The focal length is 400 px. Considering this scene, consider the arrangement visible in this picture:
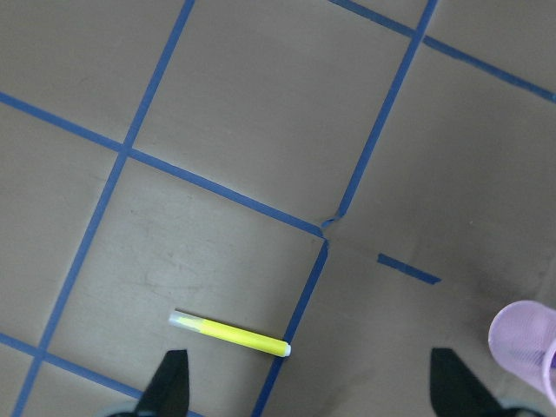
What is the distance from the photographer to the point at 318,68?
43.3cm

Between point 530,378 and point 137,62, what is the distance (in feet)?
1.646

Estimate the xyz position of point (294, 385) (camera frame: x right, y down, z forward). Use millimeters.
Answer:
(14, 193, 437)

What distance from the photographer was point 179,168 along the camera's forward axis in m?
0.431

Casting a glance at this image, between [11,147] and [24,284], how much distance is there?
0.147m

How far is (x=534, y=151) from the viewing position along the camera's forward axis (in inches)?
17.31

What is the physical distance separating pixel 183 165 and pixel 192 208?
0.047m

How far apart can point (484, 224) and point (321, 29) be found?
276 millimetres

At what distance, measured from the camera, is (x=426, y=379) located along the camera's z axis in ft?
1.444

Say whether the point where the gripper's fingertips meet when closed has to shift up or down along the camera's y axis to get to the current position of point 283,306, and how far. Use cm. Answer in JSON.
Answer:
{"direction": "down", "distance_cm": 4.8}

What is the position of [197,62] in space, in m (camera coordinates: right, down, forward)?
(-0.090, -0.156, 0.430)

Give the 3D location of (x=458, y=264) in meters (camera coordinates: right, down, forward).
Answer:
(0.193, 0.062, 0.439)

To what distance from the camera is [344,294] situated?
437 mm

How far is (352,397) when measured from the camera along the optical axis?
1.439 ft

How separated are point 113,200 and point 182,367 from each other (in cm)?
33.6

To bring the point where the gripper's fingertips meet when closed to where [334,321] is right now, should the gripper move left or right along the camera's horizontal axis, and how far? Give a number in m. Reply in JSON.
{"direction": "right", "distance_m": 0.046}

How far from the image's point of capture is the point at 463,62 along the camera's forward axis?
43.7 cm

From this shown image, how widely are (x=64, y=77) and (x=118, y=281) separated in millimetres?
225

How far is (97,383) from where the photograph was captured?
17.01 inches

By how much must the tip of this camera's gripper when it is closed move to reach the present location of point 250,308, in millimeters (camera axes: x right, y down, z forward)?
(-45, 50, 274)

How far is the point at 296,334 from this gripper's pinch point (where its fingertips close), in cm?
28.7

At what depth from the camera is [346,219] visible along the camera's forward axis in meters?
0.436
